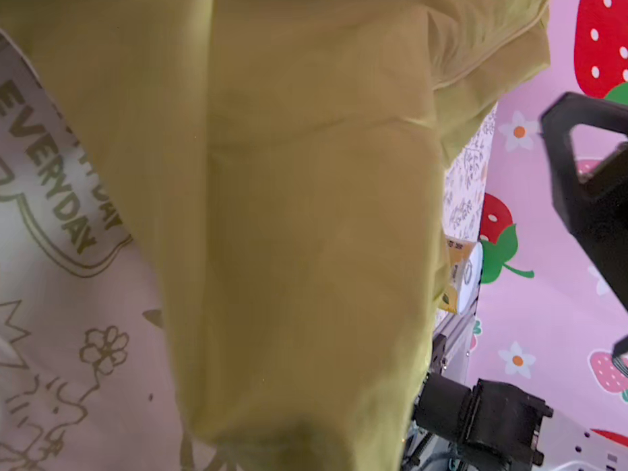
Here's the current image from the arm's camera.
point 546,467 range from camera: 44.9 cm.
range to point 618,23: 58.3 cm.
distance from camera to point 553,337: 74.3 cm.
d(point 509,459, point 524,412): 4.7 cm.
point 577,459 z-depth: 44.4 cm.
